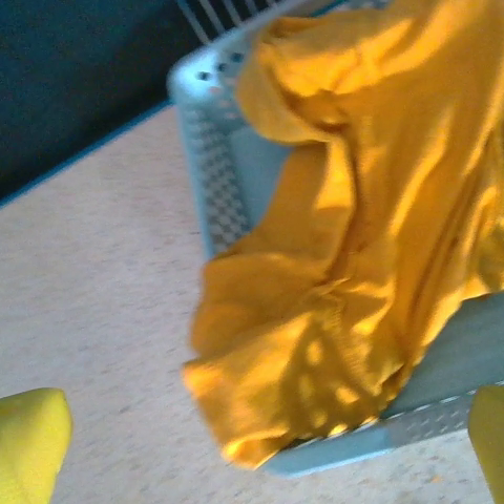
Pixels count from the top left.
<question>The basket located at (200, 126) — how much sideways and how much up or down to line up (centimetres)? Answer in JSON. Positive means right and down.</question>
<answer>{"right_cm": -5.1, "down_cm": -2.2}</answer>
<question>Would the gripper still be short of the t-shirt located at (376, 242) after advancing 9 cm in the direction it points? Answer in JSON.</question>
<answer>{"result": true}</answer>
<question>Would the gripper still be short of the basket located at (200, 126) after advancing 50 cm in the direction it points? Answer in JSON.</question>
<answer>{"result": false}</answer>
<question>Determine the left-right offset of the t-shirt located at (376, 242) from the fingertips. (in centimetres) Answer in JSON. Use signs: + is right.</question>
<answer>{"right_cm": 6.1}</answer>
